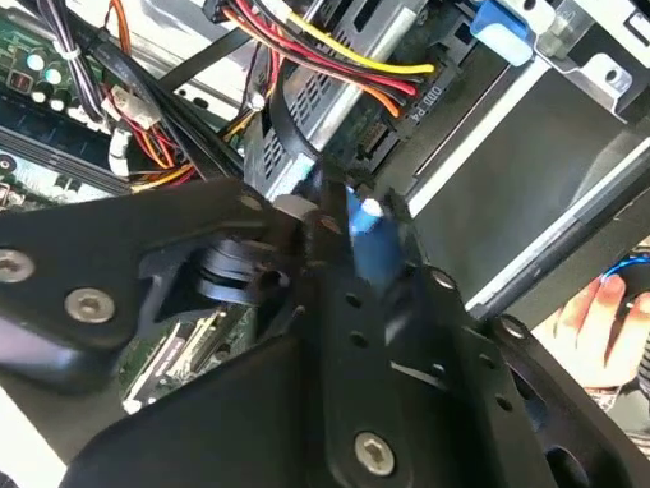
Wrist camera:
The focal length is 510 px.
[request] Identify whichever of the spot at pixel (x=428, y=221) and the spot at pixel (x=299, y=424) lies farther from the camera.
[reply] spot at pixel (x=428, y=221)
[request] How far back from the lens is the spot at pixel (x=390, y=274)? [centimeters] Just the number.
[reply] 12.7
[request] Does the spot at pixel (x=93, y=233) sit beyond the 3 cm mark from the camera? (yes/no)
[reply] yes
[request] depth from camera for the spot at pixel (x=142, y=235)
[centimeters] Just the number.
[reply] 8.5
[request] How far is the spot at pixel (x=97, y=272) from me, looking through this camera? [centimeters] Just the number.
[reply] 7.4
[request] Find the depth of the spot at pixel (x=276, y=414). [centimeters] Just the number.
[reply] 7.1
